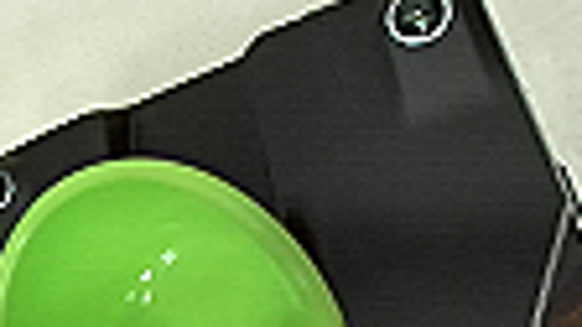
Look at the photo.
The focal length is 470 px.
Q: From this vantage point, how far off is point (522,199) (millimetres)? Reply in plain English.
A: The distance from the camera to point (522,199) is 381 mm.
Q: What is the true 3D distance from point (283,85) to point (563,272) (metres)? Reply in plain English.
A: The distance separating point (283,85) and point (563,272) is roughly 0.285 m.
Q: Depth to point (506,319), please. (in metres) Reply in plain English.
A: From the lens, point (506,319) is about 0.359 m away.
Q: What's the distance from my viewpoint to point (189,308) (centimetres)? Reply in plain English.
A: The z-distance from the camera to point (189,308) is 16.5 cm.
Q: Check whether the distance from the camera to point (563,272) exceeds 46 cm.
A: No
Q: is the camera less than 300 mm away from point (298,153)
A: No
